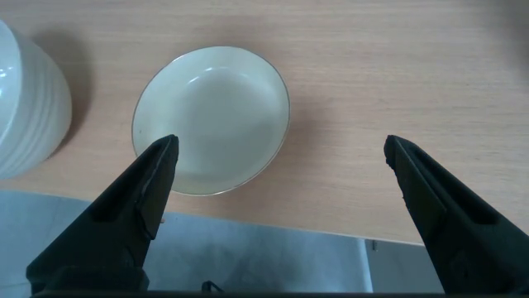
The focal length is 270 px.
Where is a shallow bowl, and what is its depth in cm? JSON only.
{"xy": [210, 120], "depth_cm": 23.6}
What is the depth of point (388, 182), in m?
0.201
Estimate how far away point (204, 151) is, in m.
0.225
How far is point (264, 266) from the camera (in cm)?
90.3
